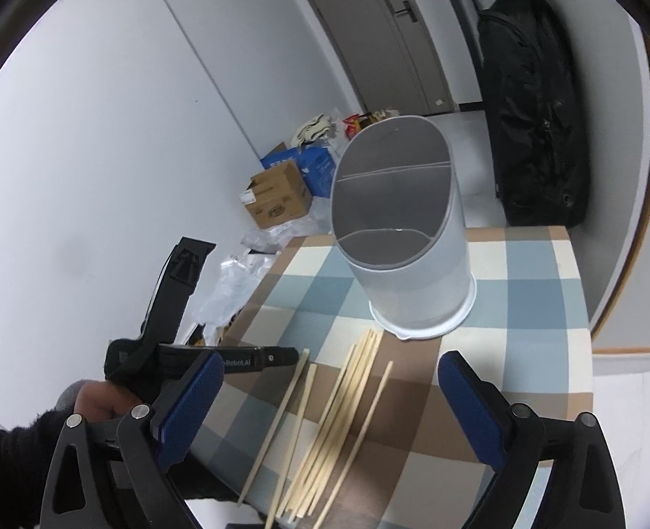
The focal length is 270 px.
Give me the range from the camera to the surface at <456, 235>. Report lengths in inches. The camera sees the surface at <456, 235> at a depth of 7.1 in.
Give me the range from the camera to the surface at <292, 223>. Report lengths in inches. The camera sees the surface at <292, 223> at a depth of 46.8 in.
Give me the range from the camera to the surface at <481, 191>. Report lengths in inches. The camera sees the surface at <481, 191> at a depth of 39.6 in.
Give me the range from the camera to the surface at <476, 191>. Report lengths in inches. The camera sees the surface at <476, 191> at a depth of 40.4 in.
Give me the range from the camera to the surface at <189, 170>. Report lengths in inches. The camera sees the surface at <189, 170> at a depth of 39.6 in.
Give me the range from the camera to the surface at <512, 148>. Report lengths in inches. The camera sees the surface at <512, 148> at a depth of 12.6 in.
